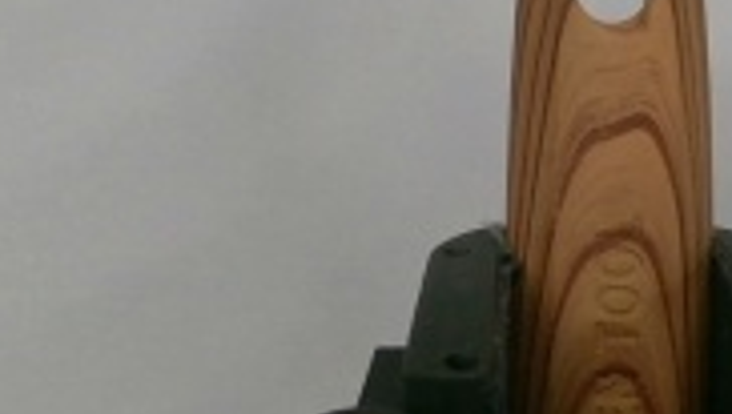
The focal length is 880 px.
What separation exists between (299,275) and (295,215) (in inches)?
0.46

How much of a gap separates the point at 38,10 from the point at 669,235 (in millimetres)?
147

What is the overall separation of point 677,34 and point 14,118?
137 mm

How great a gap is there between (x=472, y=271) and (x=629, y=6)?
10.0cm

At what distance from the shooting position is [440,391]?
73 millimetres

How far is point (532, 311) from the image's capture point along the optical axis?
9.3cm

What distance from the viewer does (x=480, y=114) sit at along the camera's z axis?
0.170 meters

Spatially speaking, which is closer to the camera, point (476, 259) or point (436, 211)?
point (476, 259)

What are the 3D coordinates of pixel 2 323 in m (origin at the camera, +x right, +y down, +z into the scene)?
(-0.066, 0.022, 0.173)

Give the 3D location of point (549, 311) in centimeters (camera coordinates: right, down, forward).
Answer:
(2.0, 1.1, 9.2)

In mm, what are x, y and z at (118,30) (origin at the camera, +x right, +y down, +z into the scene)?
(-48, -35, 188)

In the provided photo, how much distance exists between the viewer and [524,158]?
9.6 cm

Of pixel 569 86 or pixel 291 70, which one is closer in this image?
pixel 569 86

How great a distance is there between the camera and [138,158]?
0.179 m

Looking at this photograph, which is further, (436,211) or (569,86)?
(436,211)

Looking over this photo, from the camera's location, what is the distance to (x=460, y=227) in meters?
0.164

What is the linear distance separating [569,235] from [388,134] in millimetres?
84

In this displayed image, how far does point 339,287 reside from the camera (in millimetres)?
165

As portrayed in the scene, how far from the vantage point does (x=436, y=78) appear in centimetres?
17.4

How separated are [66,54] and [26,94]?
0.036 ft

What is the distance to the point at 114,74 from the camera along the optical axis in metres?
0.185
